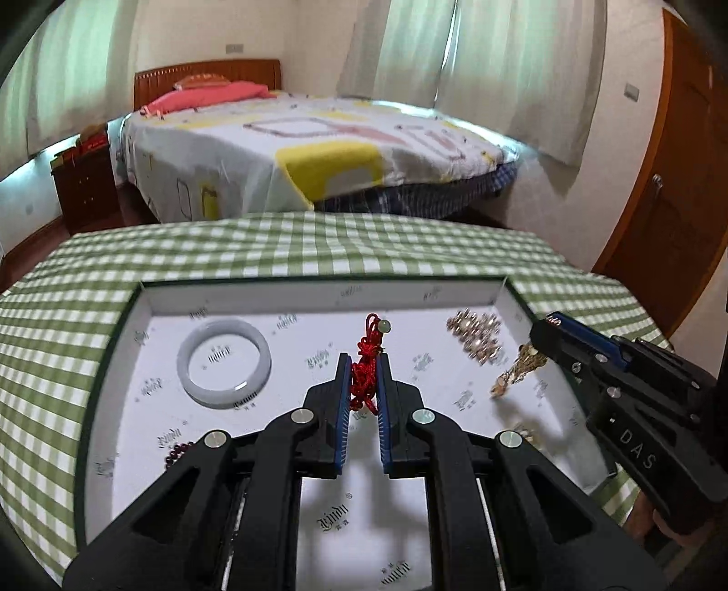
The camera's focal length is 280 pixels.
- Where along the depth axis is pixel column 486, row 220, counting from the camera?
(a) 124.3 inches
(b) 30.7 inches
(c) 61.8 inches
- c
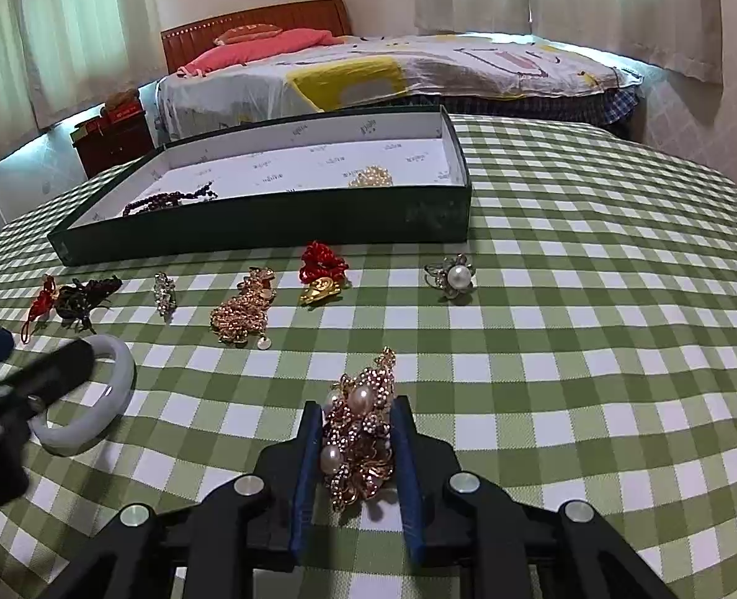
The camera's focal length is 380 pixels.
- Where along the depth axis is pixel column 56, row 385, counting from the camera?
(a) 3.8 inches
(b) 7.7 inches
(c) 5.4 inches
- a
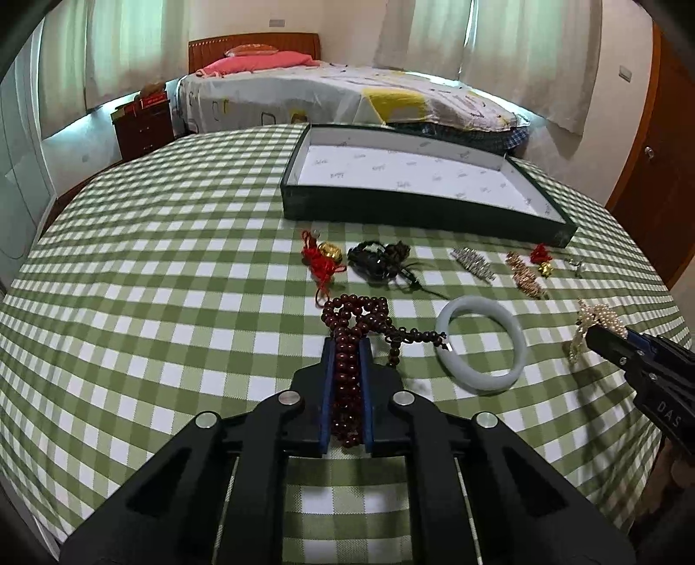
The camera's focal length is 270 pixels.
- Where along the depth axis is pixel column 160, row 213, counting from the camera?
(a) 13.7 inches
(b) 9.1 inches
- b
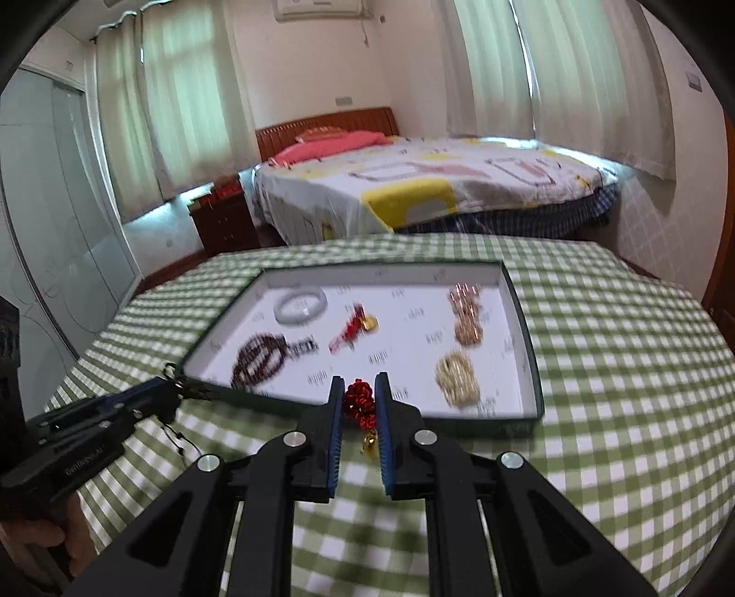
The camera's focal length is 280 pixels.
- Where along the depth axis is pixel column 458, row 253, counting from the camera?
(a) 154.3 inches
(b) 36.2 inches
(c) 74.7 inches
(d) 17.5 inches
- d
